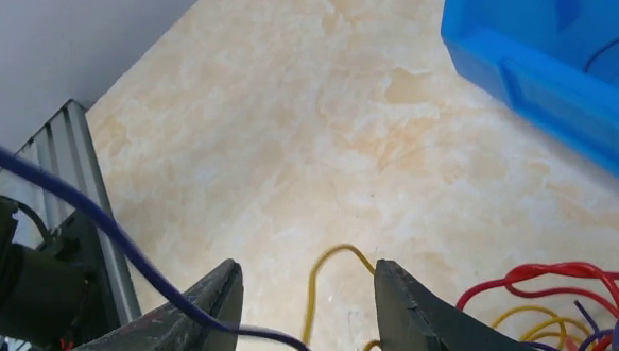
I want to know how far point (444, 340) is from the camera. ~3.1 in
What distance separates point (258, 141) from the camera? ~13.9 in
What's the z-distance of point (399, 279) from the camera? ~4.6 in
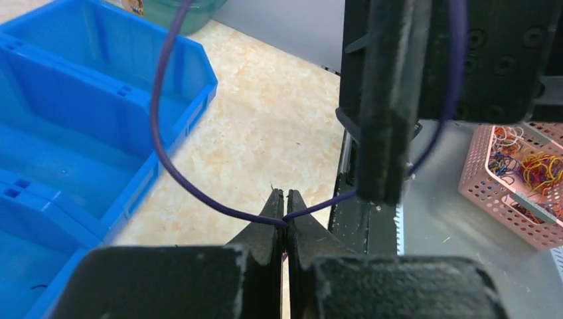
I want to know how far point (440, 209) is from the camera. ~21.9 in
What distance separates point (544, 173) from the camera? ~25.5 in
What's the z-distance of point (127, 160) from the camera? ~16.3 in
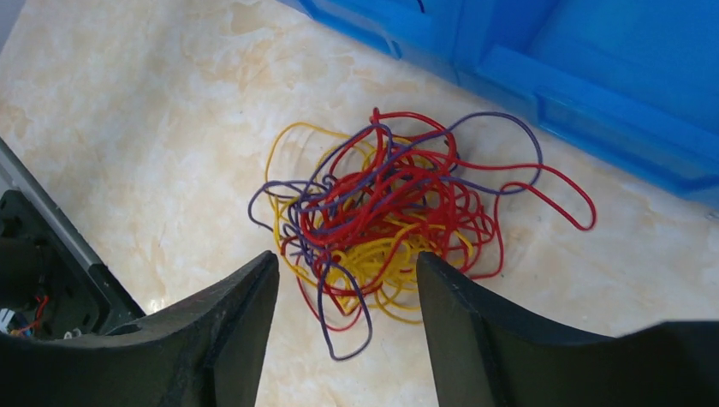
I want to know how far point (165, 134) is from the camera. ~12.3 in
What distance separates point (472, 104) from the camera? ~8.6 in
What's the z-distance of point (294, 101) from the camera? ~10.5 in
